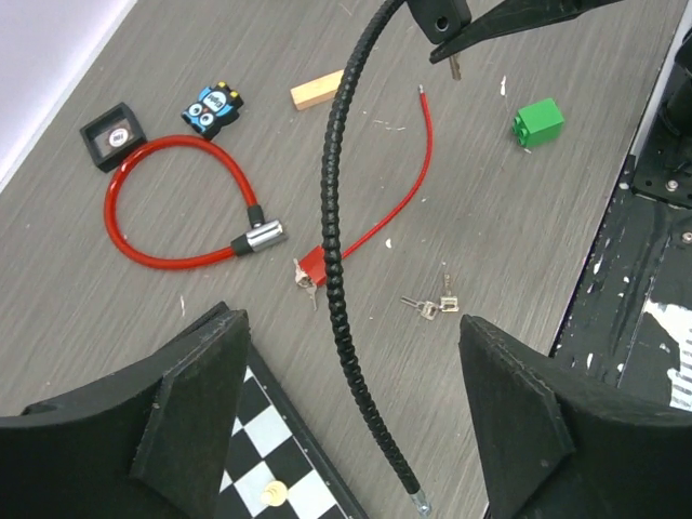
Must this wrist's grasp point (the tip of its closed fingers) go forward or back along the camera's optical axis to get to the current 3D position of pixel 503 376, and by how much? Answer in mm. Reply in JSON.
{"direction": "back", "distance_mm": 42}

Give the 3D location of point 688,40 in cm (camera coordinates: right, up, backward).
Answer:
(28.9, 18.5, -38.2)

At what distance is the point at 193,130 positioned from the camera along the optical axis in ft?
1.988

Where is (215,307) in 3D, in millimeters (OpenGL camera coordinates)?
(-137, -51, -497)

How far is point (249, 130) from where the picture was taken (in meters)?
0.589

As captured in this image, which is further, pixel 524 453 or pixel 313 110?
pixel 313 110

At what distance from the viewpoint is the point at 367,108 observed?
0.565 meters

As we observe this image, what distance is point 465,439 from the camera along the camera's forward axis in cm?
43.2

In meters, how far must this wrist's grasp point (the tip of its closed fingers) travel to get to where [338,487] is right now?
0.332

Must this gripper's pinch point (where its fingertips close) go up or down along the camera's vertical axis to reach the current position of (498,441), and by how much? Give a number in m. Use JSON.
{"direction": "down", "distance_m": 0.026}

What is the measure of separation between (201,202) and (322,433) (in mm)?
303

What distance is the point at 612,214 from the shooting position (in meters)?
0.469

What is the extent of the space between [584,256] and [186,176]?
0.466 meters

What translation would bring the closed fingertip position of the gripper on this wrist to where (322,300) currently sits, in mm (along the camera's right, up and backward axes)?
(-26, -25, -354)

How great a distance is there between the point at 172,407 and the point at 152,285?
0.490 metres

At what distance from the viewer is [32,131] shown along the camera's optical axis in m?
0.660

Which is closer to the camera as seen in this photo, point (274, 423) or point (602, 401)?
point (602, 401)

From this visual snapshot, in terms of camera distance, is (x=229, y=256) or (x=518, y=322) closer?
(x=518, y=322)

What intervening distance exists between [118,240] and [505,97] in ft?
1.596

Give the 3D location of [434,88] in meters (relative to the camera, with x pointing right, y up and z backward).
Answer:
(0.106, 0.205, -0.556)

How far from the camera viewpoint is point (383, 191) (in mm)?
527

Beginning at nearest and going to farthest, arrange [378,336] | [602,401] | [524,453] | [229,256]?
1. [602,401]
2. [524,453]
3. [378,336]
4. [229,256]

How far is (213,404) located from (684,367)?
456 millimetres

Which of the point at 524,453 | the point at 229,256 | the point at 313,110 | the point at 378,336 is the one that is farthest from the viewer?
the point at 313,110

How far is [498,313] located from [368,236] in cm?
15.9

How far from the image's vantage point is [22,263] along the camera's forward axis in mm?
592

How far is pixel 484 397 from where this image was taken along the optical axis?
123 millimetres
